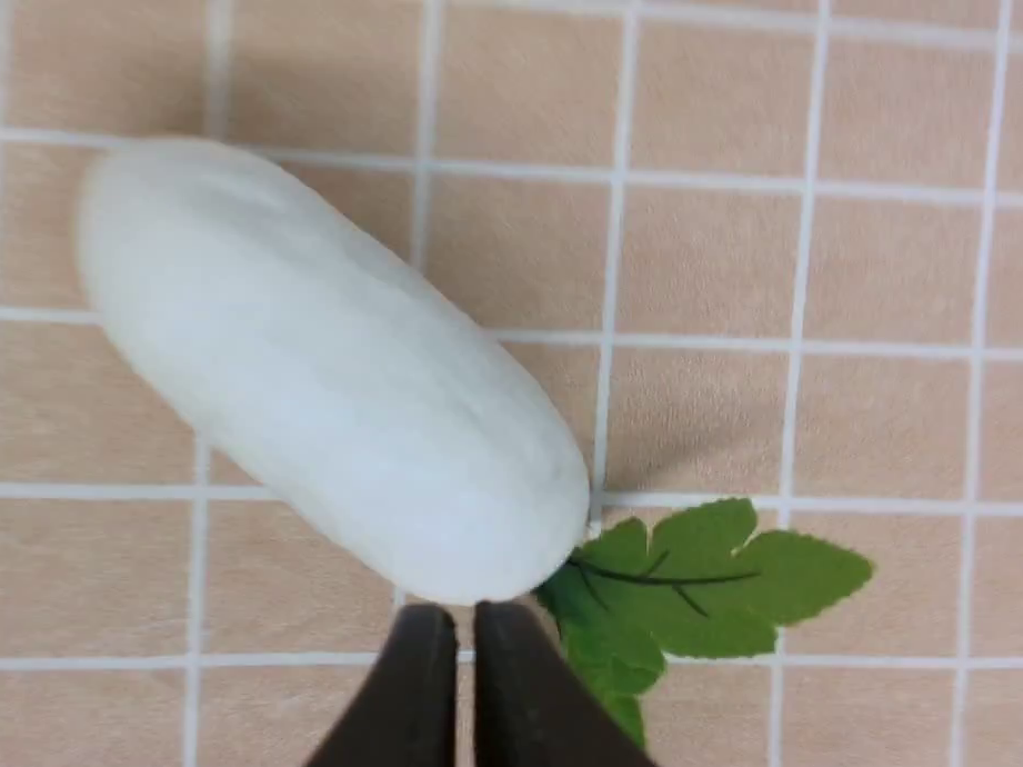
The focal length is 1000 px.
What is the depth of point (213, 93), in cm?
23.0
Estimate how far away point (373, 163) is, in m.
0.236
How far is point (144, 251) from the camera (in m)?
0.187
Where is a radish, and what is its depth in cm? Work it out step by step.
Pixel: (329, 368)
Endpoints: (84, 179), (566, 557)
Apparent span = √((566 - 84)² + (557 - 179)²) = 613 px
Actual span ≈ 12.3 cm
Distance from the camera = focal length · actual span / apparent span = 1000 · 12.3 / 613 = 20.1 cm
